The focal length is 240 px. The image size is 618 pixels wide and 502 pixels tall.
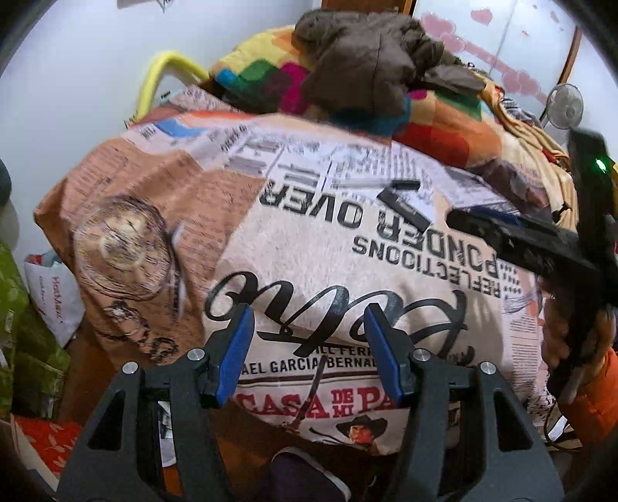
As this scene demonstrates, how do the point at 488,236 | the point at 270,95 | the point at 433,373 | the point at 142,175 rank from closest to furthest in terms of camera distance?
1. the point at 433,373
2. the point at 488,236
3. the point at 142,175
4. the point at 270,95

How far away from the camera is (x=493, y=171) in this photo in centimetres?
37.7

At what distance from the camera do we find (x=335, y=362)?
0.218 m

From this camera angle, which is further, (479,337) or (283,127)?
(283,127)

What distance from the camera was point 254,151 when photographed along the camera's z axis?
0.321 metres

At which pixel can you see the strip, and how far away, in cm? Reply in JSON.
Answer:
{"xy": [404, 209], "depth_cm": 27.8}

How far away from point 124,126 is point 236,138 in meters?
0.932

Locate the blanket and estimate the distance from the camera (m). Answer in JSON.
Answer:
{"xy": [309, 239], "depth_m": 0.243}

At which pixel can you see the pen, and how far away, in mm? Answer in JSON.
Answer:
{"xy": [371, 182], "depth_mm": 302}

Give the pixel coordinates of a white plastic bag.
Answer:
(54, 294)

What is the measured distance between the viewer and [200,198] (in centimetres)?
26.0

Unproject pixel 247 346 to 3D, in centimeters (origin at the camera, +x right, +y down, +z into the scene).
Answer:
(-2.9, 4.6, 10.3)

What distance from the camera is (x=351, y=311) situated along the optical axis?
0.207 metres

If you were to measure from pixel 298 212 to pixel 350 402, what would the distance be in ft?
0.712

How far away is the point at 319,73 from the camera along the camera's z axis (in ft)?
1.121

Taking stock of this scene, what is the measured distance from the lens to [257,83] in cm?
50.2

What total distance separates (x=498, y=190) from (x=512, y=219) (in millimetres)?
335

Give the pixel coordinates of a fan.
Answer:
(567, 105)

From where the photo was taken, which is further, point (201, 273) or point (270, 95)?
point (270, 95)

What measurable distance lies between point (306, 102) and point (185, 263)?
455 mm

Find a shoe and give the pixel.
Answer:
(305,474)

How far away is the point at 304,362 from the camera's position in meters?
0.217

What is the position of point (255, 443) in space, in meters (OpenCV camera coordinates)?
(-0.143, 0.515, 0.460)
